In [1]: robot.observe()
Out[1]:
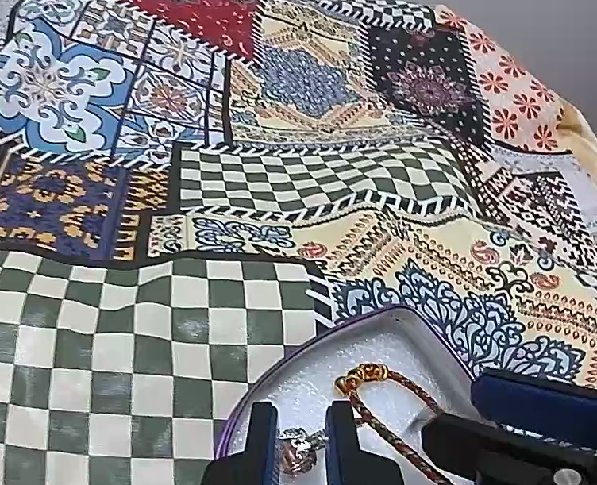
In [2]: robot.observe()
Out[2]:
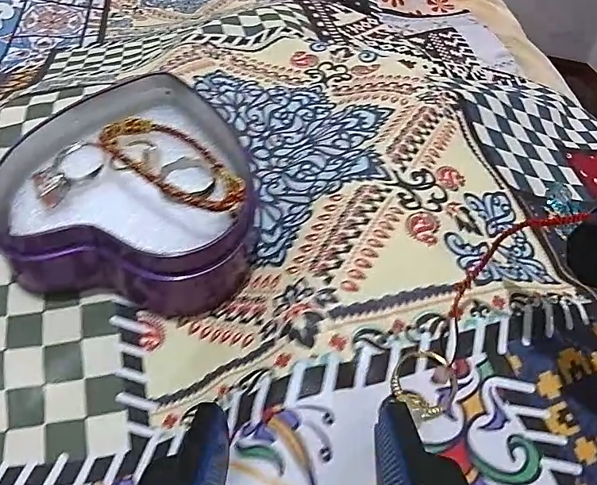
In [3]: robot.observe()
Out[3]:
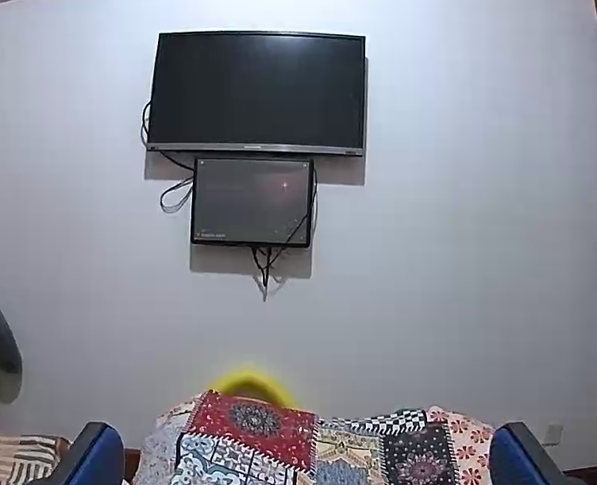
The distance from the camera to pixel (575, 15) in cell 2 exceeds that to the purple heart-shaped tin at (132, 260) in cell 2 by 154.3 cm.
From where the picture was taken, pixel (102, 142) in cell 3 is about 167.9 cm away.
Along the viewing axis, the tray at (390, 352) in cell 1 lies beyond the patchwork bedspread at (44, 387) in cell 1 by 2.8 cm.
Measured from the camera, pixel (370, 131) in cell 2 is 22.6 cm away.
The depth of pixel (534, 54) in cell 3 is 172.4 cm.
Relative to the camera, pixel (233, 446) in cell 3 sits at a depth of 81.5 cm.
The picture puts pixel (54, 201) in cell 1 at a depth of 23.8 cm.
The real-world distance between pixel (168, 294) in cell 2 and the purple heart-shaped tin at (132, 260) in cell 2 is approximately 1.7 cm.
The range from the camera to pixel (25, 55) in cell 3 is 168.2 cm.
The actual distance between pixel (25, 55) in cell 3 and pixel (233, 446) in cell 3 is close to 175.7 cm.
